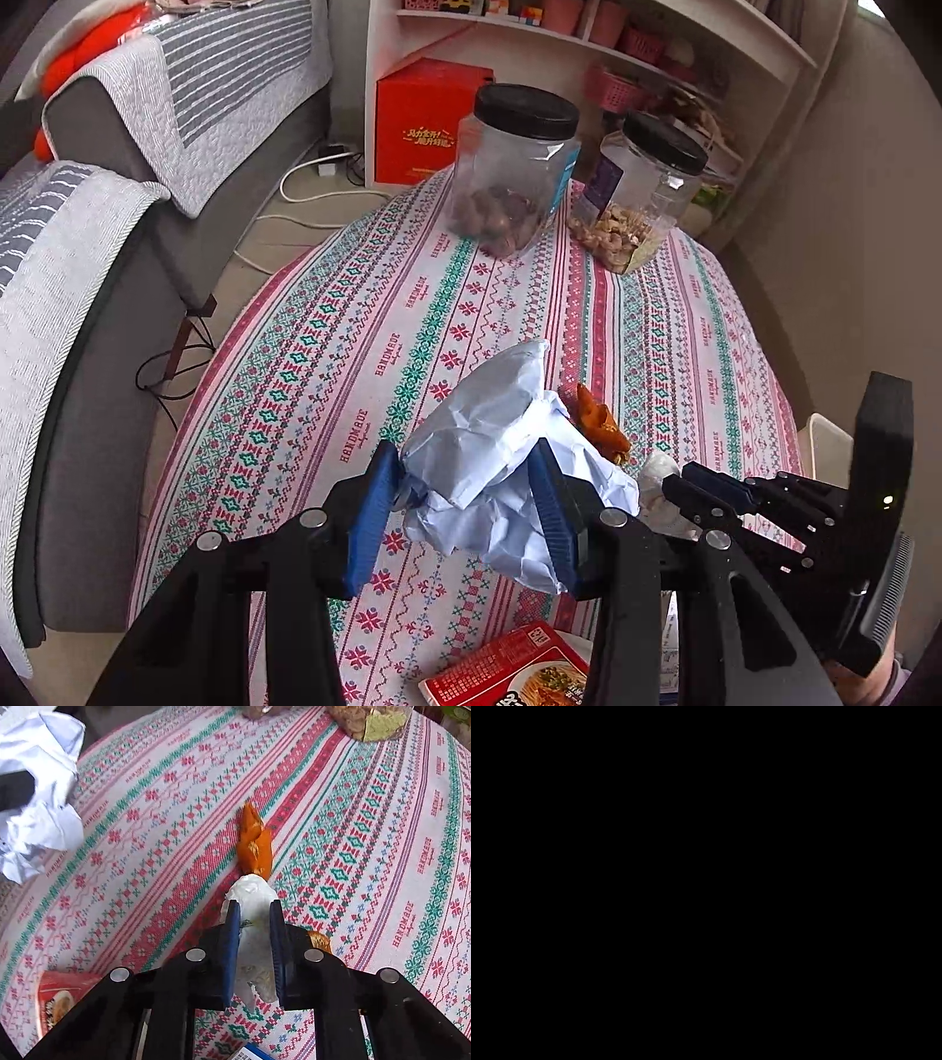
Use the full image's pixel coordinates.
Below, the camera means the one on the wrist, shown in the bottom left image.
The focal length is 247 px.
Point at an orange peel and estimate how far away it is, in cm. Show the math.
Position in the image: (254, 844)
Opposite edges: (237, 841), (271, 841)
Span in pixels = 271 - 237 = 34 px
True span ≈ 2.7 cm
Depth = focal length · true span / span in pixels = 247 · 2.7 / 34 = 19.6 cm
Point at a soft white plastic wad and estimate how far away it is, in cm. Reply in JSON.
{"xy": [253, 894], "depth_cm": 13.6}
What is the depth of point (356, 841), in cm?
20.5
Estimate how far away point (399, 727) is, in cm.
25.3
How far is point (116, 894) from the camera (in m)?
0.187
